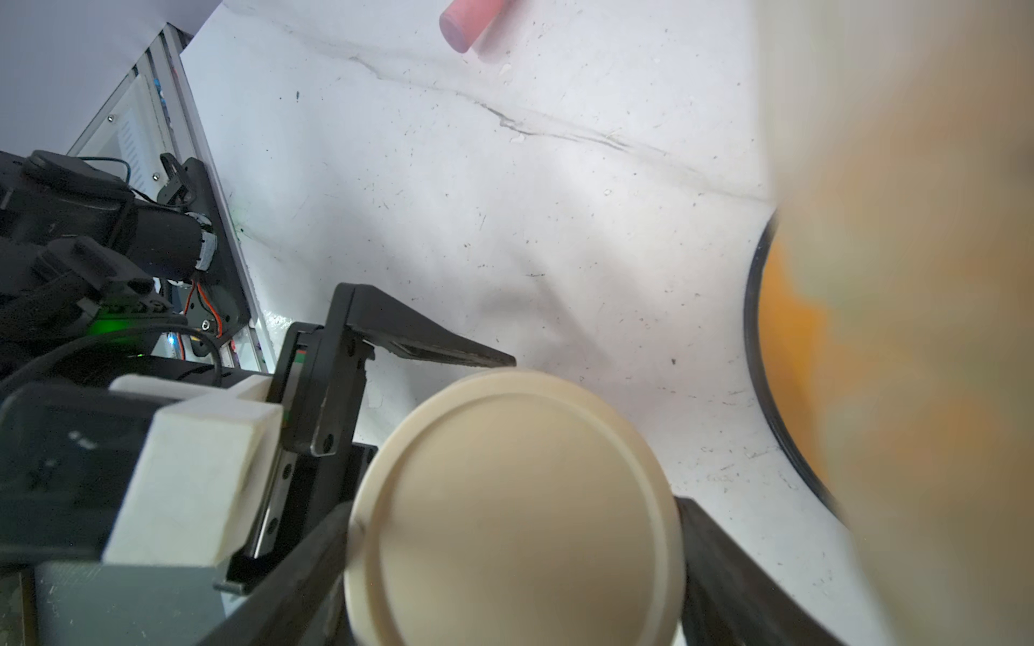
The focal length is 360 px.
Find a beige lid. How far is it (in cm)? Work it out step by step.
Location: (515, 536)
Edge pixels: (353, 507), (675, 507)
Span in pixels = 675 - 353 = 322 px
Actual span: about 7.5 cm
Distance from the camera = focal length * actual span / span in pixels = 360 * 7.5 / 322 = 8.4 cm
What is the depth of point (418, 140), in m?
0.289
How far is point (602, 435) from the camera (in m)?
0.086
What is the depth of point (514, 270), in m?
0.247
